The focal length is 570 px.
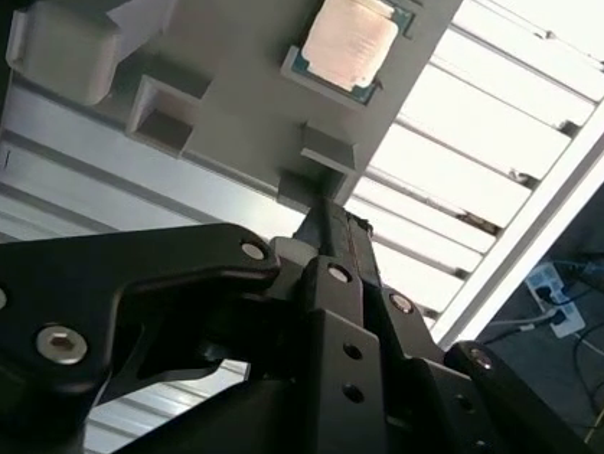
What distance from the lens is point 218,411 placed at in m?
0.078

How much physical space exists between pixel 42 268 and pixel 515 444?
84mm

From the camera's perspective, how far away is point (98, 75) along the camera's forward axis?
0.205 metres

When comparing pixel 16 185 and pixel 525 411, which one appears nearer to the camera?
pixel 525 411

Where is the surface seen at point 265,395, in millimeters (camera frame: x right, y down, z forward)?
(-5, 26, 85)

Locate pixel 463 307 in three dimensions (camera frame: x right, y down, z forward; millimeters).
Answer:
(120, 60, 423)

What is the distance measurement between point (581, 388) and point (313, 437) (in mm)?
1717

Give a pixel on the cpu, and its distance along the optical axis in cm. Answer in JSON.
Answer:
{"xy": [353, 41], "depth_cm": 31.5}

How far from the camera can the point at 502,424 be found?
0.335 feet

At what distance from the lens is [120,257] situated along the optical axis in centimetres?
9.2

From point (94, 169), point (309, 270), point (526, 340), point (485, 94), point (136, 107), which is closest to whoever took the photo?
point (309, 270)

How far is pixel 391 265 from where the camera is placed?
408 millimetres

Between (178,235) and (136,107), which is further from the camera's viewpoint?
(136,107)

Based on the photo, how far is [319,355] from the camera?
8.6 centimetres

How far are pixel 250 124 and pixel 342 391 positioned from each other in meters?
0.289

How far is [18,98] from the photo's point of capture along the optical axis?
35.7 cm

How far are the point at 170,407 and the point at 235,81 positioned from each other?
27.9cm

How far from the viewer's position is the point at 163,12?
0.311 metres
